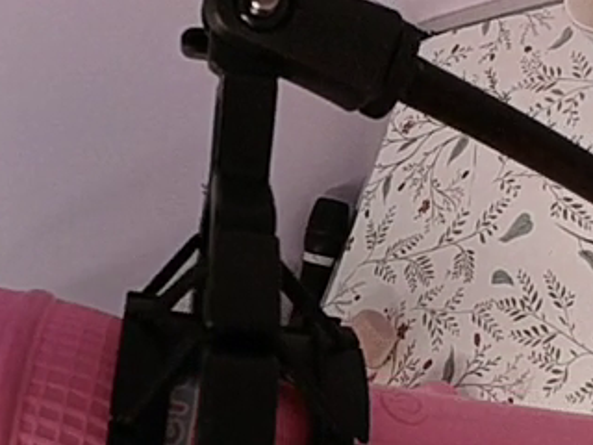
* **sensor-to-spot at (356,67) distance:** 0.11 m
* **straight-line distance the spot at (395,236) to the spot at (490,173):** 0.11 m
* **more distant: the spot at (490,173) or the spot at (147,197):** the spot at (147,197)
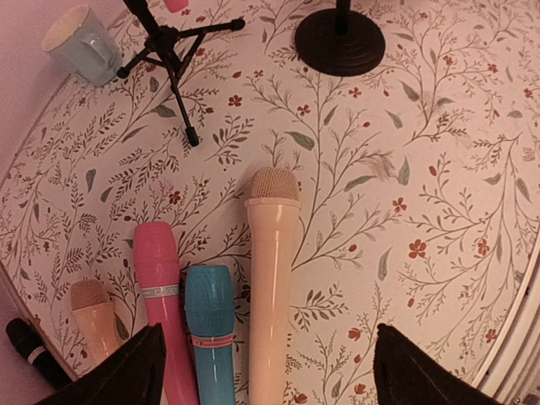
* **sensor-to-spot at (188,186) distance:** 0.30 m
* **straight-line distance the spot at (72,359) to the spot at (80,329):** 0.09 m
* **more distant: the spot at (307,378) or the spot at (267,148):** the spot at (267,148)
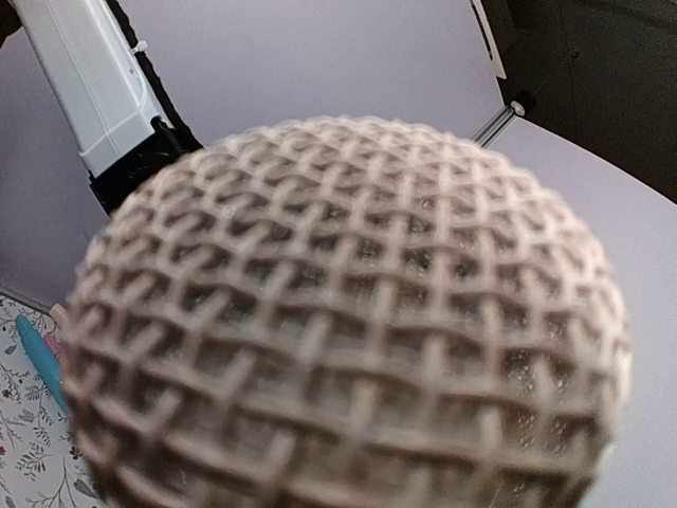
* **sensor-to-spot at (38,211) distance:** 0.42 m
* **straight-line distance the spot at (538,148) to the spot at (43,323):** 1.03 m
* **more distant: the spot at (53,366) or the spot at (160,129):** the spot at (53,366)
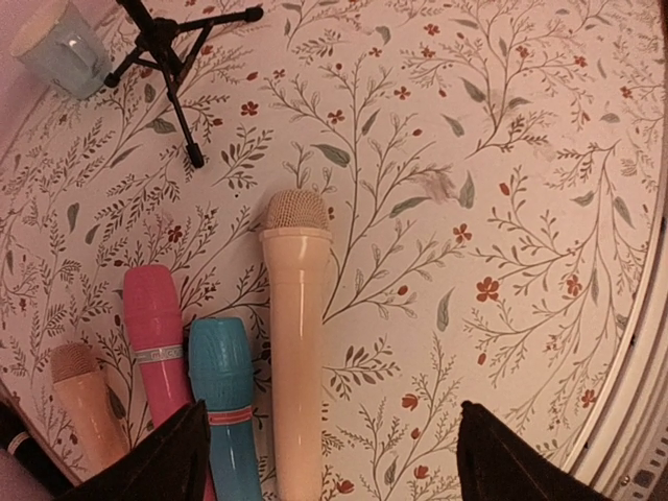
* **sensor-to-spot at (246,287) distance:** 0.26 m
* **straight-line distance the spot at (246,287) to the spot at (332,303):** 0.07 m
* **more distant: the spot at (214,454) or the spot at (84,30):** the spot at (84,30)
